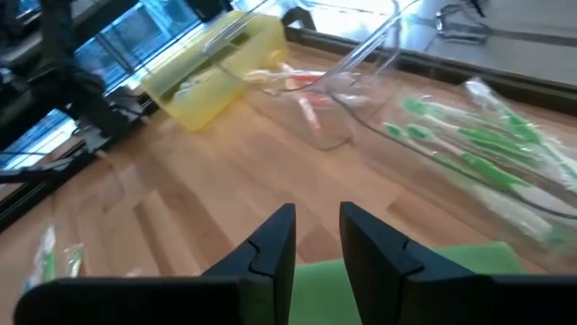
Point x=372, y=228 appears at a camera distance of 0.08 m.
Looking through the camera, point x=559, y=78 is about 0.29 m away.
The camera sees point x=327, y=278 at a depth of 0.25 m.
Taking depth into account, point x=559, y=78 and point x=327, y=278 are 0.30 m apart.
